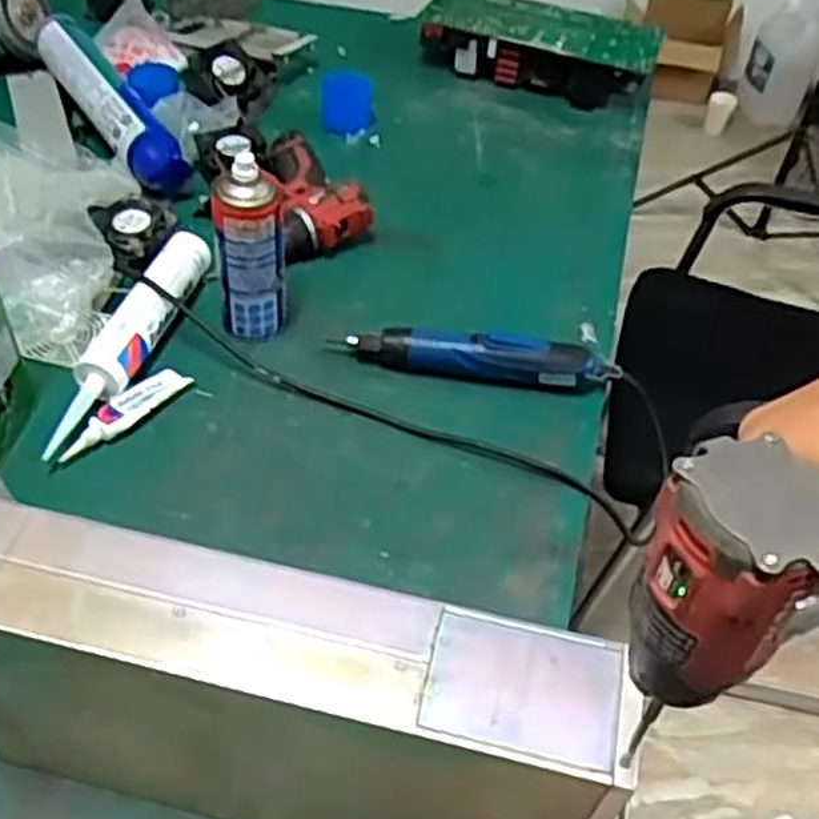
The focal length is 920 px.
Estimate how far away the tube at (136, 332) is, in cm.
90.2
